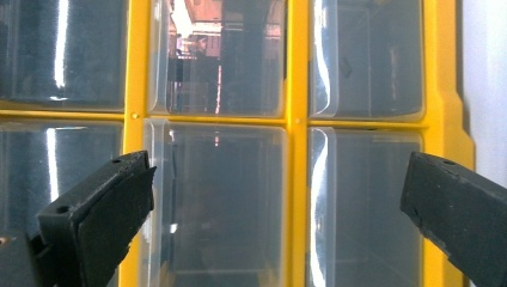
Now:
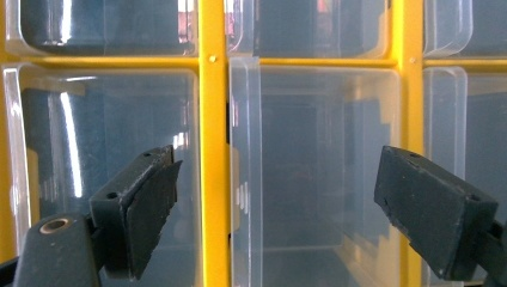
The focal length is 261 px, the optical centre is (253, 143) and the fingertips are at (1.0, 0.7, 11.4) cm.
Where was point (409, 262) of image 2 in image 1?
[294, 286]
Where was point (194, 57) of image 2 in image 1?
[121, 114]
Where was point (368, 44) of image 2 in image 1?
[268, 106]
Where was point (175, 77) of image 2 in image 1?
[105, 128]
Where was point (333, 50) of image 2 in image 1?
[236, 110]
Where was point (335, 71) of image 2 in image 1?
[236, 127]
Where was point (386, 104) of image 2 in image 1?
[278, 154]
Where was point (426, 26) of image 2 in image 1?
[310, 95]
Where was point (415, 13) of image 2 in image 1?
[301, 85]
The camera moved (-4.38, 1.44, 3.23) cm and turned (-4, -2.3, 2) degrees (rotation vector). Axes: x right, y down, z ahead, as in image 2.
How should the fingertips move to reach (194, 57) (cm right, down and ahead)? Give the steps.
Same point in image 1: (121, 114)
Lens distortion: small
Corrected for the turn = (121, 114) rotated by (4, 2.3, -2) degrees = (131, 101)
Shift in x = 131 - 194 = -63 px
Pixels from centre = 131 - 253 = -122 px
Depth = (focal length · move right - pixels from centre · move ahead) / shift = (261 · (-4.38) - (-122) · 3.23) / (-63) = (-1143.18 - (-394.06)) / (-63) = -749.12 / (-63) = 11.9 cm
Right of the camera = (x - centre x) · depth / focal length = (194 - 253) · 11.9 / 261 = -2.7 cm
Down from the camera = (y - centre y) · depth / focal length = (57 - 143) · 11.9 / 261 = -3.9 cm
Offset = (right, down, depth) - fingertips = (-2.7, -3.9, 11.9) - (1.0, 0.7, 11.4) = (-3.7, -4.6, 0.5) cm
Would closing now pinch that exact spot? no
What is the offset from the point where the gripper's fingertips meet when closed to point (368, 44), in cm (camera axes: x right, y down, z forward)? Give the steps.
Same point in image 1: (268, 106)
Lens distortion: small
Corrected for the turn = (268, 106) rotated by (4, 2.3, -2) degrees = (277, 86)
Shift in x = 277 - 368 = -91 px
Pixels from centre = 277 - 253 = 24 px
Depth = (focal length · move right - pixels from centre · move ahead) / shift = (261 · (-4.38) - 24 · 3.23) / (-91) = (-1143.18 - 77.52) / (-91) = -1220.7 / (-91) = 13.4 cm
Right of the camera = (x - centre x) · depth / focal length = (368 - 253) · 13.4 / 261 = 5.9 cm
Down from the camera = (y - centre y) · depth / focal length = (44 - 143) · 13.4 / 261 = -5.1 cm
Offset = (right, down, depth) - fingertips = (5.9, -5.1, 13.4) - (1.0, 0.7, 11.4) = (4.9, -5.8, 2.0) cm
Would closing now pinch that exact spot? no
